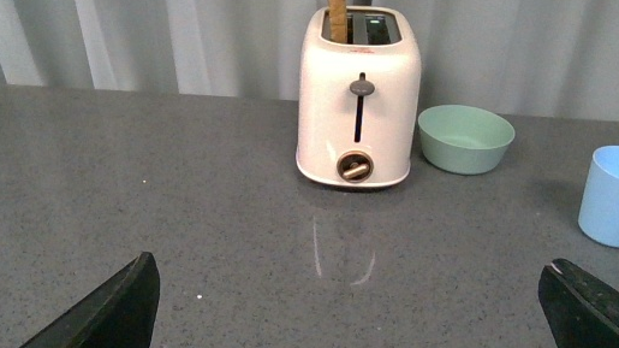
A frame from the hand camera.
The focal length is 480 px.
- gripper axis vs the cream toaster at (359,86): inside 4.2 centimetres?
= No
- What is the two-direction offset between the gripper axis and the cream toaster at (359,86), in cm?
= right: 4.8, down: 9.2
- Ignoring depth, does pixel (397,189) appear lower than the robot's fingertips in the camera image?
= No
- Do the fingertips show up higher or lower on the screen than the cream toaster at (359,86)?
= Lower
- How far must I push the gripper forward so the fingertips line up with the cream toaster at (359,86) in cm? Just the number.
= 36.9
